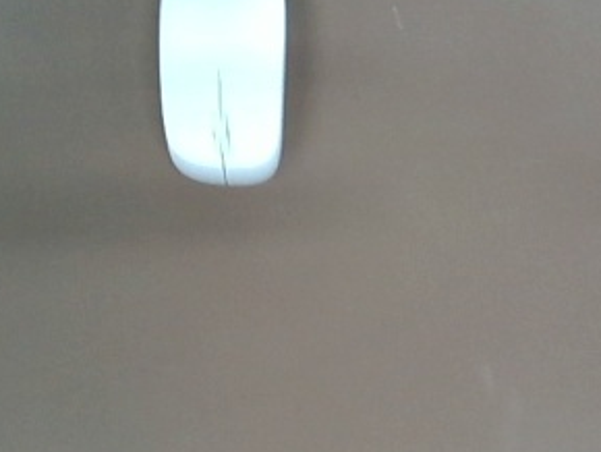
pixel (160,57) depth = 15.3 inches
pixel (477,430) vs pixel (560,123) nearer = Pixel (560,123)
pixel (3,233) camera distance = 17.6 inches
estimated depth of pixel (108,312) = 18.2 inches
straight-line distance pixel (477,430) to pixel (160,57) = 11.1 inches
